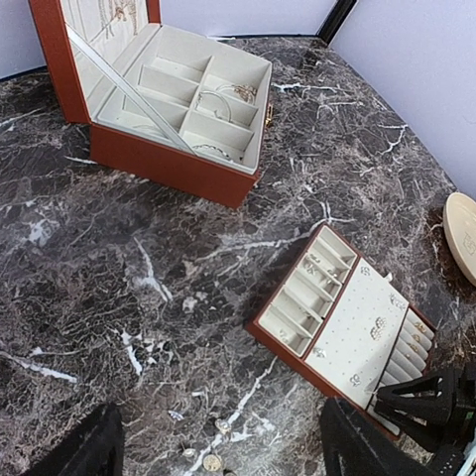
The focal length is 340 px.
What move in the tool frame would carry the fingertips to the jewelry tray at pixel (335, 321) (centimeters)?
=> right: 11.7 centimetres, down: 12.0 centimetres and forward: 19.9 centimetres
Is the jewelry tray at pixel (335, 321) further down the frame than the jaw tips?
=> no
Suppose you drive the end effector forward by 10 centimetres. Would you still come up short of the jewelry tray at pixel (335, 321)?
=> yes
